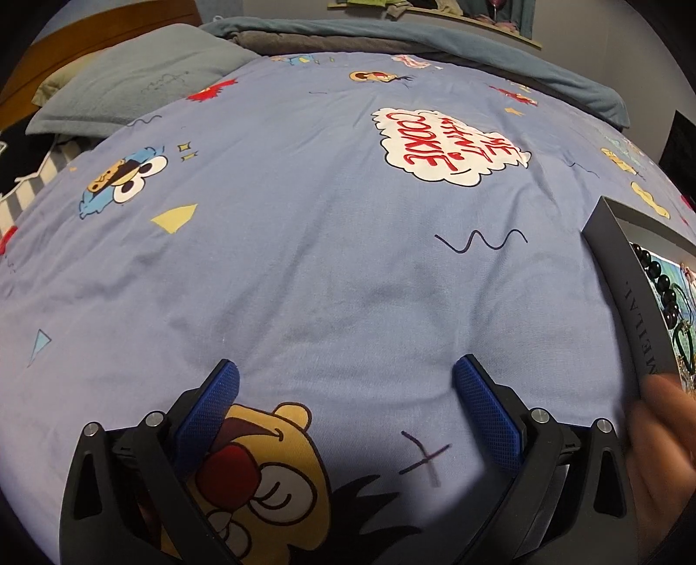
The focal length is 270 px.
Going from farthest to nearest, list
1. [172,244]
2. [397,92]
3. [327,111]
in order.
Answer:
[397,92] → [327,111] → [172,244]

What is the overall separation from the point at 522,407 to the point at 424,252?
80 mm

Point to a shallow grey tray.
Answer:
[632, 299]

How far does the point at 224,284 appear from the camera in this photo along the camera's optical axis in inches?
4.31

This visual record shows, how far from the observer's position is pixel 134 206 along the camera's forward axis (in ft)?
0.485

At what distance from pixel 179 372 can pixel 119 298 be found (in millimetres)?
66

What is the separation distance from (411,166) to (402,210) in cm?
5.1

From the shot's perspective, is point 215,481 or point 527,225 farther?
point 527,225

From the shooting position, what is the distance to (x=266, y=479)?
0.064 meters

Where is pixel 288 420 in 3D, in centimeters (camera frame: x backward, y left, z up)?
(-7.7, 1.9, -4.3)

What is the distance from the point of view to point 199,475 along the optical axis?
2.43 inches

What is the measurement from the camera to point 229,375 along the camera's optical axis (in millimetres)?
83

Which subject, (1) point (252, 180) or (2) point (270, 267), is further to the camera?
(1) point (252, 180)

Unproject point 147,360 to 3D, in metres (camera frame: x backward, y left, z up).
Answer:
(-0.088, 0.086, -0.032)

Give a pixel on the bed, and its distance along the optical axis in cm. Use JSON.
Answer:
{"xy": [348, 269], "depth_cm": 11.4}

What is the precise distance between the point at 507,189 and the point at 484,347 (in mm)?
126

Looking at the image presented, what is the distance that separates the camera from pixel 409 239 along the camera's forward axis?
125 mm

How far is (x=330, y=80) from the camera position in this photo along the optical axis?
345 mm

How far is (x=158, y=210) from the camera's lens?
0.143m

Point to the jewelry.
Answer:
(672, 299)
